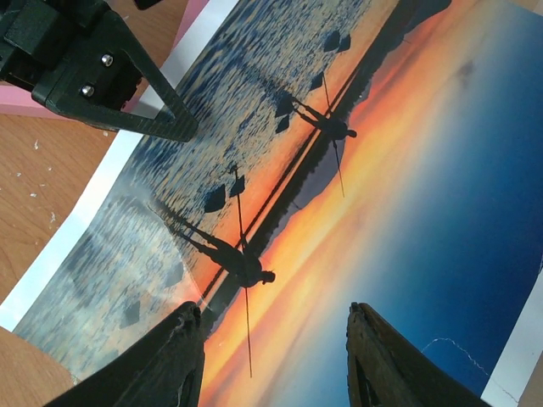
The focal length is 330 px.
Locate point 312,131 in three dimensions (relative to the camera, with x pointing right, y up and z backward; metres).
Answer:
(0.031, 0.052, -0.245)

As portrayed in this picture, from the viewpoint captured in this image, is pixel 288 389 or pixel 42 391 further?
pixel 42 391

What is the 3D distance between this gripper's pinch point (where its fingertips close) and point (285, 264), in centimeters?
13.3

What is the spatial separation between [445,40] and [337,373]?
0.256 m

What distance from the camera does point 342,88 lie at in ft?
0.827

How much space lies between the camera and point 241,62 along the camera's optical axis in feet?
0.824

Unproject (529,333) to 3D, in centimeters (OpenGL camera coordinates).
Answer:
(15.2, -7.8, -19.3)

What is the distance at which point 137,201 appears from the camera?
233 mm

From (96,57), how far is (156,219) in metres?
0.108

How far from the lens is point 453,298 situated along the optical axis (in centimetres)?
20.6

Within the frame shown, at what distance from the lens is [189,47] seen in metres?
0.250

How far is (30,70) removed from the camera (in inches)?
7.06

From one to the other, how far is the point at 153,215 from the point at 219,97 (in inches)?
3.89

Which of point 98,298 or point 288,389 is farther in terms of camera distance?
point 98,298

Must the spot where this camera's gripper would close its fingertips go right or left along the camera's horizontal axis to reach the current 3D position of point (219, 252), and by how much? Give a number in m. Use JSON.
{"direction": "left", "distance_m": 0.038}

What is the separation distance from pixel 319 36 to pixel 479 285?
212 millimetres

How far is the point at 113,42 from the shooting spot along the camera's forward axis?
18.8 centimetres

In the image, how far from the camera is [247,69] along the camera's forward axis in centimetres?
25.1

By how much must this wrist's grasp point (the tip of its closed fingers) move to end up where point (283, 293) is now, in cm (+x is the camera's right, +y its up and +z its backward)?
(0.7, -2.9, -12.8)

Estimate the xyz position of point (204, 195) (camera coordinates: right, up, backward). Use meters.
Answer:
(-0.047, 0.005, -0.238)

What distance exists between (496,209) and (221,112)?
20.0 centimetres

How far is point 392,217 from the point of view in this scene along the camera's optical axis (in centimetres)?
22.6

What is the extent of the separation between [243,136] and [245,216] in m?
0.058

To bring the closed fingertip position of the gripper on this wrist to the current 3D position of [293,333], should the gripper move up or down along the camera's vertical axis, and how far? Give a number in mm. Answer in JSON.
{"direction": "down", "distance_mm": 54}
